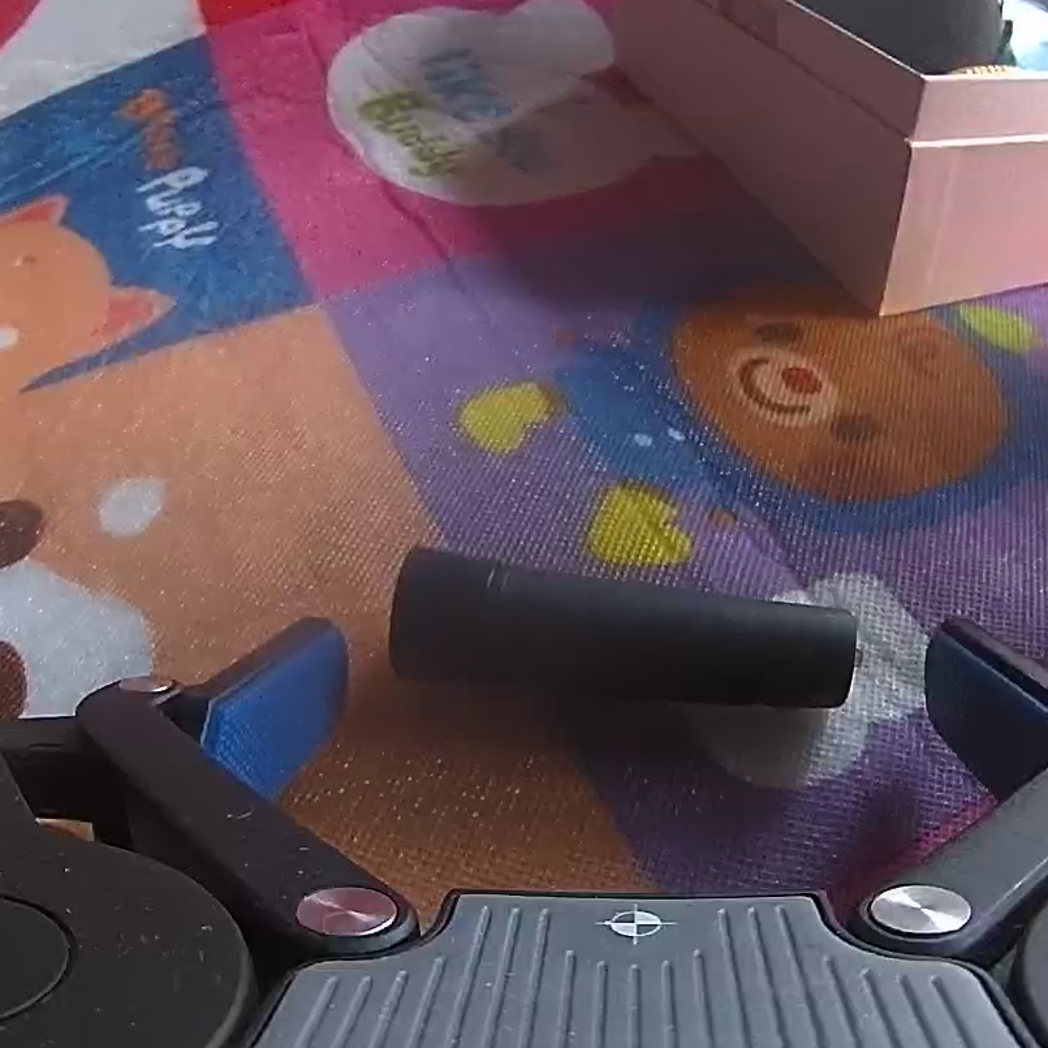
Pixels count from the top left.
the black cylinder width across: 18 mm
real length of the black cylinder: 75 mm
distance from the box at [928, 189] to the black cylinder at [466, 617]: 158 mm
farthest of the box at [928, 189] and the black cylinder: The box
